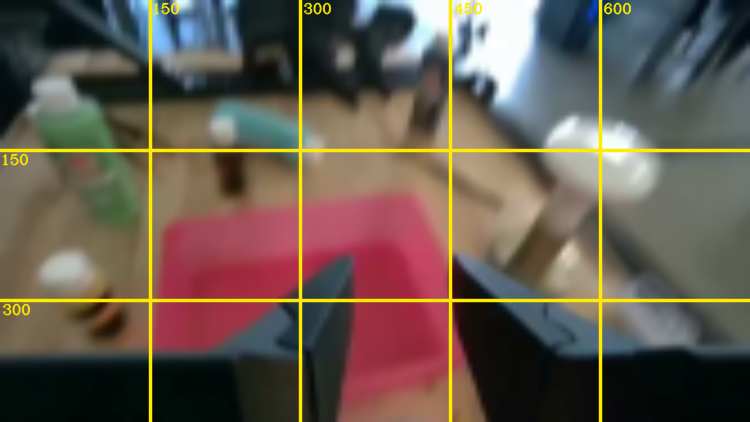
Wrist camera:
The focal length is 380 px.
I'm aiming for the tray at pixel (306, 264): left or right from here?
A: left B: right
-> A
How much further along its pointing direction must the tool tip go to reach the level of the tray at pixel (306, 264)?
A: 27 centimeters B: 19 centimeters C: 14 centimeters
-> A
